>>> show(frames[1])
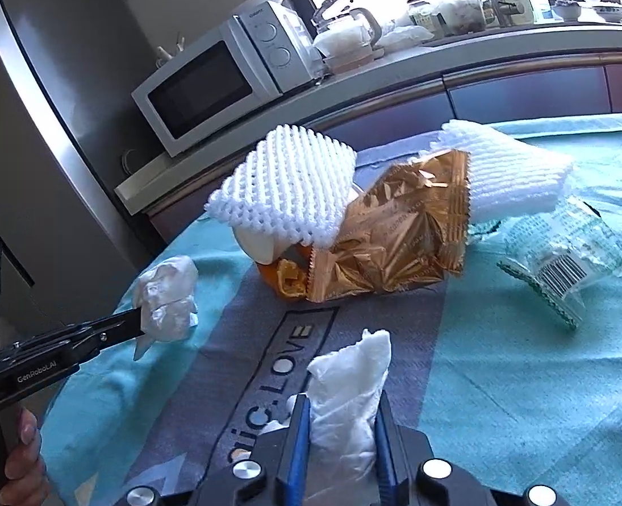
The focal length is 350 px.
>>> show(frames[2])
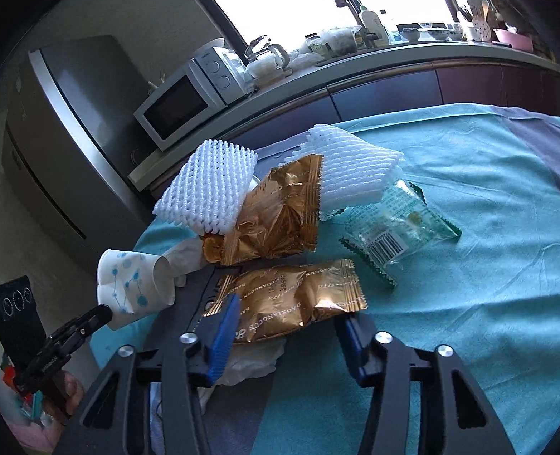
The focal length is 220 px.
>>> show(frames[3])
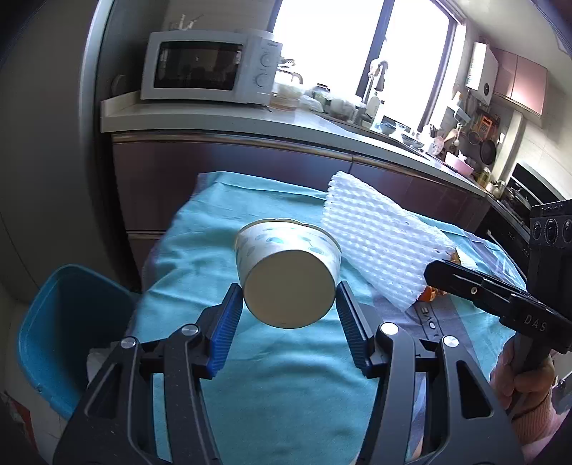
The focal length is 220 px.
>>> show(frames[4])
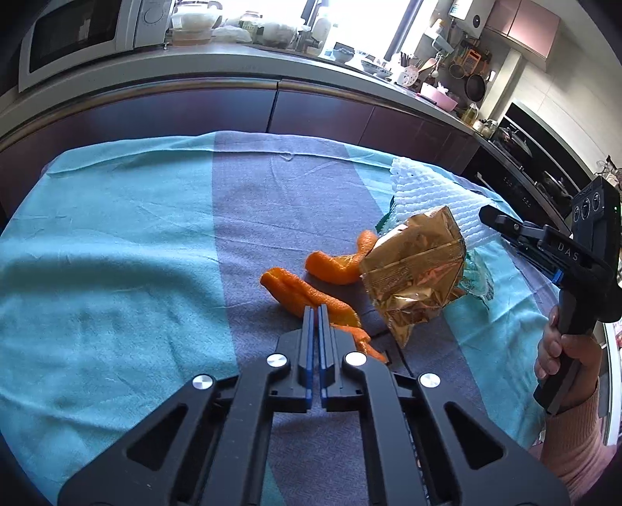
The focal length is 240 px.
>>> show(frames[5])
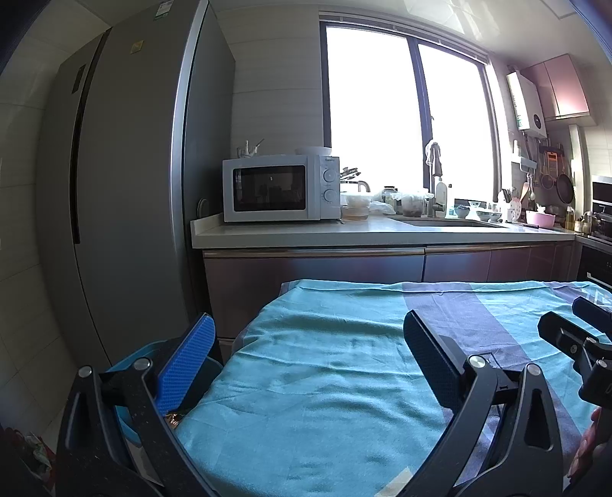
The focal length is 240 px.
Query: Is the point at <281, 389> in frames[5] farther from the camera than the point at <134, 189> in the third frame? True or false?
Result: false
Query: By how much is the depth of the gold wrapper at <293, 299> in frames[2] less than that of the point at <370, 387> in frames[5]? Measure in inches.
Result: 4.2
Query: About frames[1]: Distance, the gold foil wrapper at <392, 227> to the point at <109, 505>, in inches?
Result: 9.7
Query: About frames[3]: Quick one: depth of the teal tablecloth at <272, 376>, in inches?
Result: 5.8
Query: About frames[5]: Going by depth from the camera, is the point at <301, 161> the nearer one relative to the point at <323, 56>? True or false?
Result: true
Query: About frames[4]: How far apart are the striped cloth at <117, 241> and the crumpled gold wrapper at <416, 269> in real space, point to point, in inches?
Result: 7.9
